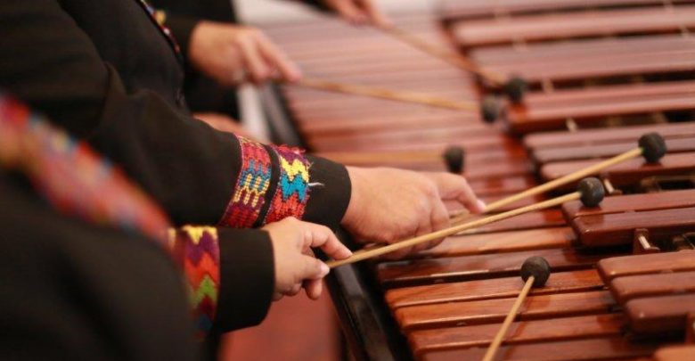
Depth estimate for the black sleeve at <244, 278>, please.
1.38 m.
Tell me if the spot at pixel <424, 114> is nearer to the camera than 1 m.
Nope.
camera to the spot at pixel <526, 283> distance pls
1.48 m.
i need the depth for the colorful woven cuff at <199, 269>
1.36 m.
